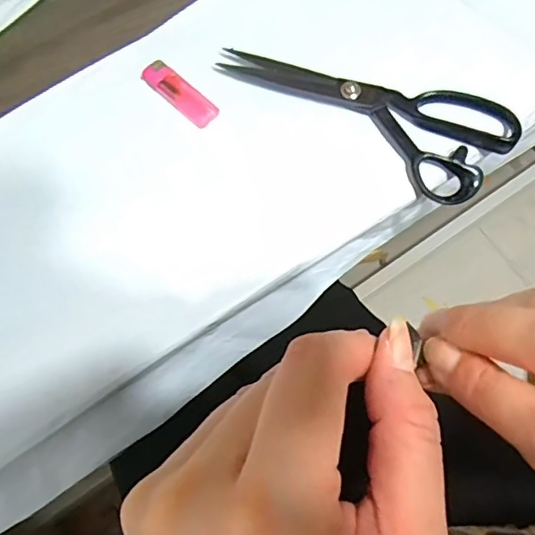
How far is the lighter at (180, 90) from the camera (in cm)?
45.5
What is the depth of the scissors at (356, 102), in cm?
44.0
